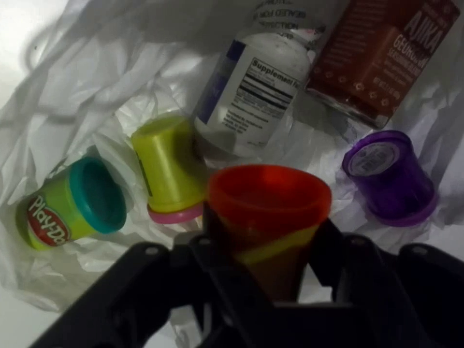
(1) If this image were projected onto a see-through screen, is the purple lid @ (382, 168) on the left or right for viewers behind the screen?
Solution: Left.
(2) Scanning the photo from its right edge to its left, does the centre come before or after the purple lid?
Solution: After.
